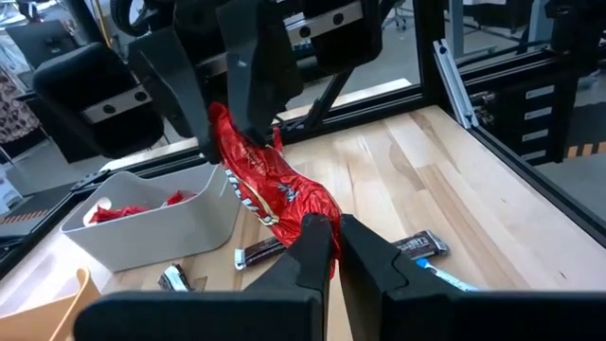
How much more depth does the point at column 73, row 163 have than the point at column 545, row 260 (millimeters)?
3443 mm
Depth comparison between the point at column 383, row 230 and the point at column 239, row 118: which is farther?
the point at column 383, row 230
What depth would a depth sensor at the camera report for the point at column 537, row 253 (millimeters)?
258 mm
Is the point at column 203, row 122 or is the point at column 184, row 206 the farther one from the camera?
the point at column 184, row 206
